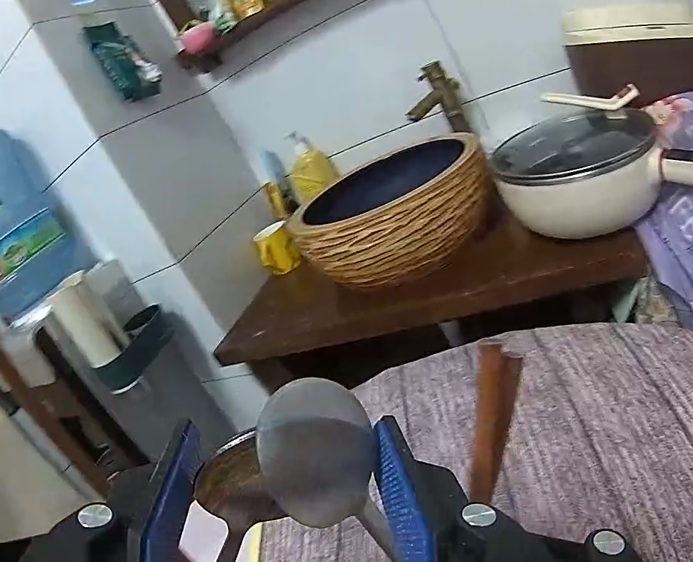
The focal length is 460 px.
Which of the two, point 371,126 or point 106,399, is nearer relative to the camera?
point 106,399

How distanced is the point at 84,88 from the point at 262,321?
23.67 inches

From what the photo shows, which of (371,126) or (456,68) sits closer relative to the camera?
(456,68)

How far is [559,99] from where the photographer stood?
1.921 ft

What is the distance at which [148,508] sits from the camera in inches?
2.96

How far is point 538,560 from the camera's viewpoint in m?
0.069

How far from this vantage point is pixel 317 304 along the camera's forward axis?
84.7cm

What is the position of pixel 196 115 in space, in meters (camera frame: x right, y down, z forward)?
(-0.353, -0.408, 1.023)

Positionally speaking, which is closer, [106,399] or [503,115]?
[106,399]

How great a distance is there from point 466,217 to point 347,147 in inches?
18.06

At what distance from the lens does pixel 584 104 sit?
57.2 cm

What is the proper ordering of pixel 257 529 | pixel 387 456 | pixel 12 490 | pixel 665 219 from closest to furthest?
1. pixel 387 456
2. pixel 257 529
3. pixel 665 219
4. pixel 12 490

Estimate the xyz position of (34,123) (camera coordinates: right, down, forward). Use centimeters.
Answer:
(-64.8, -35.3, 77.0)

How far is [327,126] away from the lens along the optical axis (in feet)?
3.453

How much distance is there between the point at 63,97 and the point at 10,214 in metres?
0.258

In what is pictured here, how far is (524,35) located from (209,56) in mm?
723

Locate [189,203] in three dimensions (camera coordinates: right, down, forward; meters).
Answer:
(-0.335, -0.171, 0.941)

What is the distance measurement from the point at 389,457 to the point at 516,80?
3.187 ft

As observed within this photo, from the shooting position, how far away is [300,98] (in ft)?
3.382

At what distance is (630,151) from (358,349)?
2.176 ft

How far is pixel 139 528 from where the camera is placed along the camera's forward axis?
0.070m

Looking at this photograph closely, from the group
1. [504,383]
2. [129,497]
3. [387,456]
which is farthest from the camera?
[504,383]

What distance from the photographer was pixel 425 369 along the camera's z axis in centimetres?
53.7
